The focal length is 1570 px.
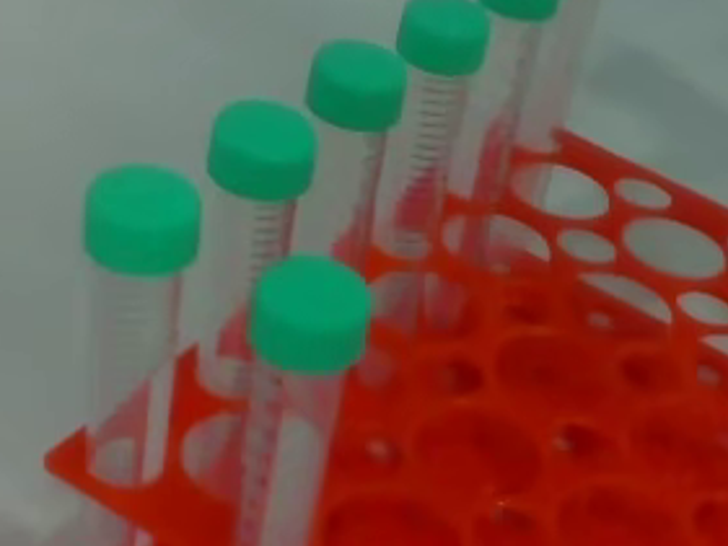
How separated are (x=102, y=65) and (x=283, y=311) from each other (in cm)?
30.0

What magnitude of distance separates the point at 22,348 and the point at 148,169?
14.8 centimetres

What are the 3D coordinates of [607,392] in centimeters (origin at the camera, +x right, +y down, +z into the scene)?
(5.8, 2.9, 37.6)

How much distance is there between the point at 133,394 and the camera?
31.1 cm

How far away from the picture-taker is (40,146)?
504 millimetres

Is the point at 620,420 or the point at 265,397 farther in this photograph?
the point at 620,420

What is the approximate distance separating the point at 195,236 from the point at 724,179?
0.320 metres

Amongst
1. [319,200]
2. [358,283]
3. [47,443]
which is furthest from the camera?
[47,443]

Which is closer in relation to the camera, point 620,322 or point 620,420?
point 620,420

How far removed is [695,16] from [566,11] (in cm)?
26.7

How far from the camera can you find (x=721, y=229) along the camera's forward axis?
0.436 meters

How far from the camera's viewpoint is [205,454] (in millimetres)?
335

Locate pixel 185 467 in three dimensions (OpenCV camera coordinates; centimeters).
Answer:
(-3.7, 4.0, 32.7)

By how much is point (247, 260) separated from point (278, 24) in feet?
0.942

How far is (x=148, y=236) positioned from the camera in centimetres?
28.2

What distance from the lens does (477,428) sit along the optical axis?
0.359 m

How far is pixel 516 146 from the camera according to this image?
43.3 centimetres

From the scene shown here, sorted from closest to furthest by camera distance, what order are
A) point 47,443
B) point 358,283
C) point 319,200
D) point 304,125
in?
point 358,283
point 304,125
point 319,200
point 47,443

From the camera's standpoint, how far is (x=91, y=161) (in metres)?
0.503

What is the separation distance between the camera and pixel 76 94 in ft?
1.743

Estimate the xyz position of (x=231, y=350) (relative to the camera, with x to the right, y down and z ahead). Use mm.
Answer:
(-28, 17, 340)

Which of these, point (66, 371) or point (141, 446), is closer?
point (141, 446)
